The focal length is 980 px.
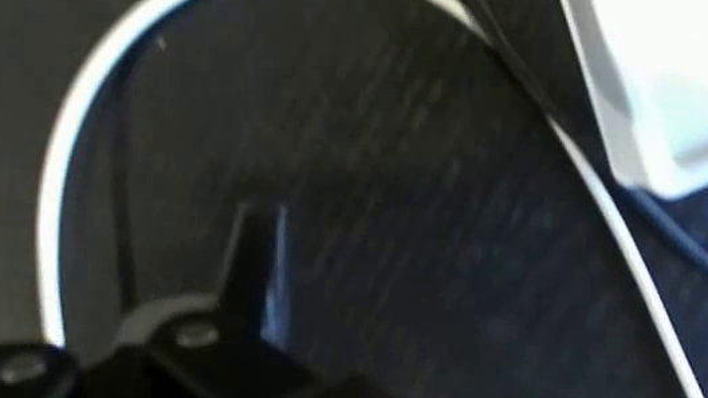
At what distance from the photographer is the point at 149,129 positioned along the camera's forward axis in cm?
20.9

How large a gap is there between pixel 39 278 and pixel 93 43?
5.2 centimetres

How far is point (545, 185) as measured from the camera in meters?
0.224

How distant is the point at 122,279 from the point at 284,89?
0.055 metres

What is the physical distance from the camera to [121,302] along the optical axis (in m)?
0.219

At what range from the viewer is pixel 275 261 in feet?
0.457

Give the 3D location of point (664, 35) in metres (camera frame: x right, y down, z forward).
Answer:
(0.063, -0.033, 0.198)

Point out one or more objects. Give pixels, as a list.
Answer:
- white cable (77, 122)

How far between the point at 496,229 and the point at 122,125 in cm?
8.6

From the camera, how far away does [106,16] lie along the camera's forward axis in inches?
7.92

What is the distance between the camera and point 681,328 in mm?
239

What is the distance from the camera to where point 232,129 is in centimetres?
21.1

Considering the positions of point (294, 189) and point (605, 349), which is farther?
point (605, 349)

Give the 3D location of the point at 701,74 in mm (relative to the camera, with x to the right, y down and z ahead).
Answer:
(72, -26, 202)

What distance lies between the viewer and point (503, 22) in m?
0.211

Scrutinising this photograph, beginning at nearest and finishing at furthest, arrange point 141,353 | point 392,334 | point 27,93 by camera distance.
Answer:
point 141,353, point 27,93, point 392,334

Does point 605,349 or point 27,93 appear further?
point 605,349

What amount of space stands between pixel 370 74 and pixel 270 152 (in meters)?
0.028
